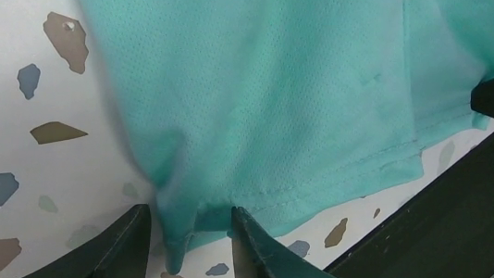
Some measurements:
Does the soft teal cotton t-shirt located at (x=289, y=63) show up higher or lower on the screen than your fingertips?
Higher.
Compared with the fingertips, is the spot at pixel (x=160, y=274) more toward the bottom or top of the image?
Bottom.
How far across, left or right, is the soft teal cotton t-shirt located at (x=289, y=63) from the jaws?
3.9 centimetres to the right.
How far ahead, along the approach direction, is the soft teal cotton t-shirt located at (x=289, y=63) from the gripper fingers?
Approximately 3.6 centimetres.
